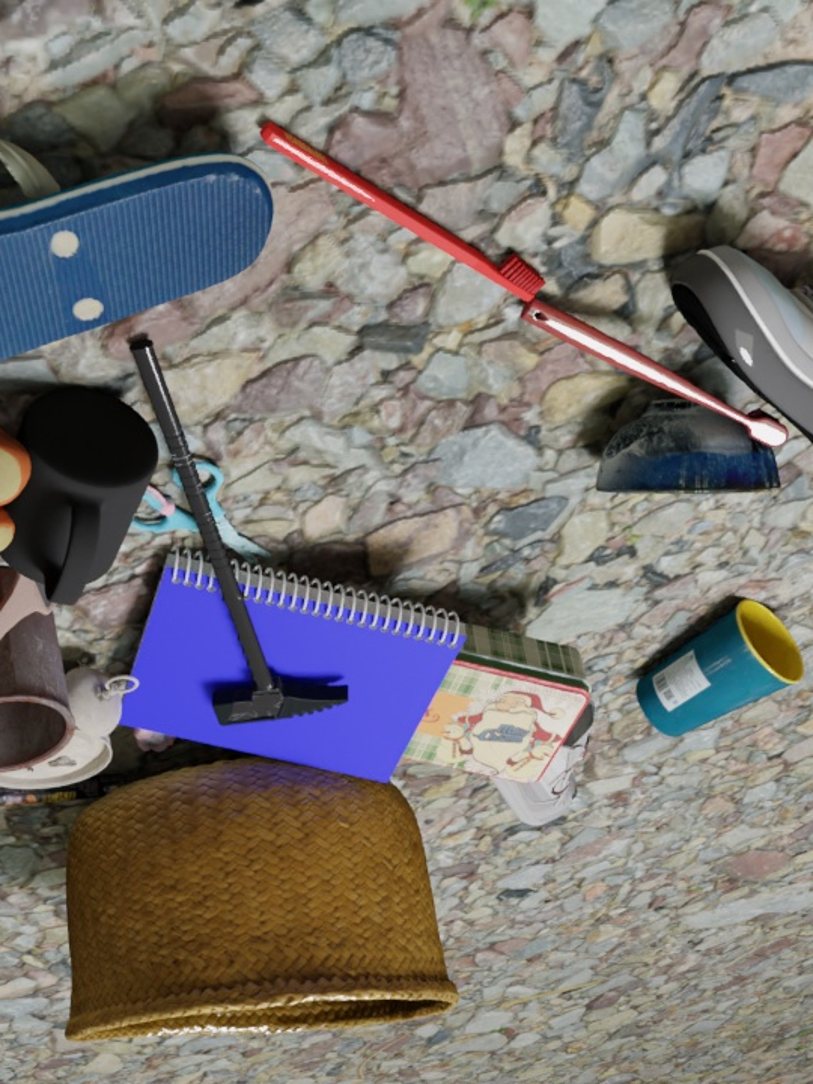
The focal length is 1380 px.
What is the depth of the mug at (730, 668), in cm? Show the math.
Edges: (640, 706), (788, 630)
Physical span across the line of sight ≈ 14.0 cm
Apparent span = sqrt((788 - 640)^2 + (706 - 630)^2) = 166 px
Distance from the camera = focal length * physical span / apparent span = 1380 * 14.0 / 166 = 116.4 cm
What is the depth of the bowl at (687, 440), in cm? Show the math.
Edges: (601, 455), (776, 457)
Physical span across the line of sight ≈ 11.3 cm
Apparent span = sqrt((776 - 601)^2 + (457 - 455)^2) = 175 px
Distance from the camera = focal length * physical span / apparent span = 1380 * 11.3 / 175 = 89.1 cm
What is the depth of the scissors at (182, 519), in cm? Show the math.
Edges: (131, 522), (269, 555)
Physical span across the line of sight ≈ 9.3 cm
Apparent span = sqrt((269 - 131)^2 + (555 - 522)^2) = 142 px
Distance from the camera = focal length * physical span / apparent span = 1380 * 9.3 / 142 = 90.4 cm
